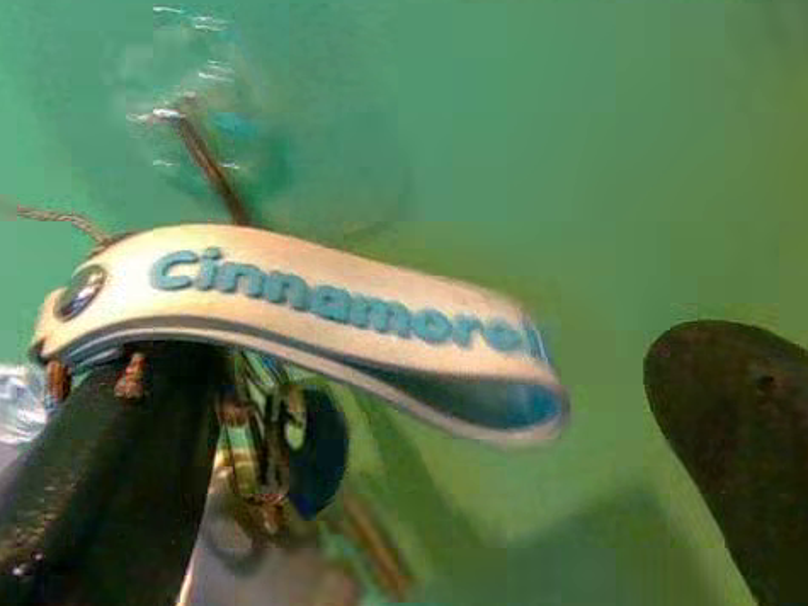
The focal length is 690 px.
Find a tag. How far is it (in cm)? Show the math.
Location: (453, 353)
Edges: (74, 282), (551, 368)
Apparent size = sqrt((551 - 74)^2 + (368 - 282)^2) = 485 px
Physical size: about 5.7 cm
Distance = focal length * physical size / apparent size = 690 * 5.7 / 485 = 8.1 cm
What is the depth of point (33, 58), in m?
0.10
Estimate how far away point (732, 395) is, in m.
0.08
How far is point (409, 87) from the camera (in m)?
0.09
